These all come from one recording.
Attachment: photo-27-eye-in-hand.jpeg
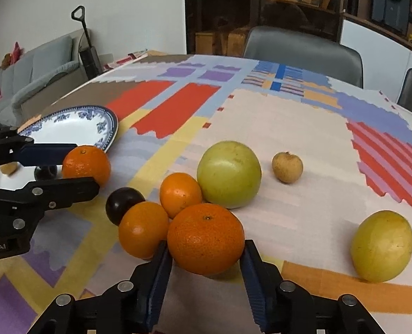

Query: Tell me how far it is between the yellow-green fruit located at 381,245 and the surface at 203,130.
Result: 20.7 centimetres
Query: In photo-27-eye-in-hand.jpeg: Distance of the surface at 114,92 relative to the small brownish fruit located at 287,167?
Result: 33.7 centimetres
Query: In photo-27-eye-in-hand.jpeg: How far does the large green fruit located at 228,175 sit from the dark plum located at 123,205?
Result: 7.3 centimetres
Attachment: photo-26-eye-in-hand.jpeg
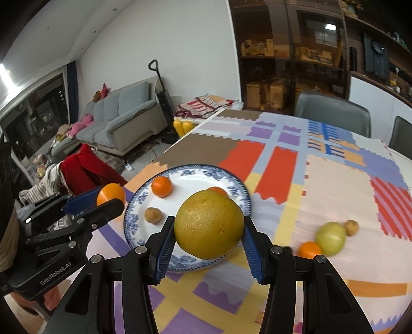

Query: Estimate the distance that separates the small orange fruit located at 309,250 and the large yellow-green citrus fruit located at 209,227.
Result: 15.1 centimetres
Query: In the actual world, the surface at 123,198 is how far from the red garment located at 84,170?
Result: 41.4 centimetres
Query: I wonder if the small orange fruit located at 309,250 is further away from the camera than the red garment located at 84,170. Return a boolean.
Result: false
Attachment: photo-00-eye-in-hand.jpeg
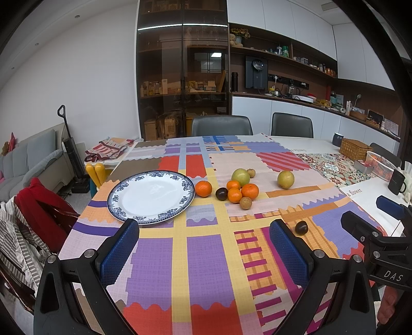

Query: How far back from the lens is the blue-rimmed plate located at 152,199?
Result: 35.9 centimetres
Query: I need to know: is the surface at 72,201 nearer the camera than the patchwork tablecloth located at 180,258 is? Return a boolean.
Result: false
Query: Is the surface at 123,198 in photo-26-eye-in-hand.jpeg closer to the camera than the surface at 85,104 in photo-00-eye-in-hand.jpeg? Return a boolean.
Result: true
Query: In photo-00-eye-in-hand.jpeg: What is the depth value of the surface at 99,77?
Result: 124.8 centimetres
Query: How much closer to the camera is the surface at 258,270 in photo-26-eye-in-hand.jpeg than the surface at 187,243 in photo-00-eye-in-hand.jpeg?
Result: 18.8 centimetres
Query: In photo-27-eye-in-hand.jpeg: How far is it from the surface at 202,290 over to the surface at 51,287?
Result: 10.9 centimetres
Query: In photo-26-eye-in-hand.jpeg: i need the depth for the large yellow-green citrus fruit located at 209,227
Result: 9.0 centimetres
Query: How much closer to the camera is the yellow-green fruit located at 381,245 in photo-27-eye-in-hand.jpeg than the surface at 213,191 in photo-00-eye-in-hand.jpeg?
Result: 30.0 centimetres
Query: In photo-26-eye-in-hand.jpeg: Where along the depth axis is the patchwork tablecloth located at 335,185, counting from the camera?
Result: 24.7 centimetres
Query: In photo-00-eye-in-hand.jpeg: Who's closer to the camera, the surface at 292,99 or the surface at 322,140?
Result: the surface at 322,140
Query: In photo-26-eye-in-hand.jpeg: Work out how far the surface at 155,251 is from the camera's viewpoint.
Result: 7.6 centimetres
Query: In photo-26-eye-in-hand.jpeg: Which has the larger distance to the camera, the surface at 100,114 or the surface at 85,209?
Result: the surface at 100,114
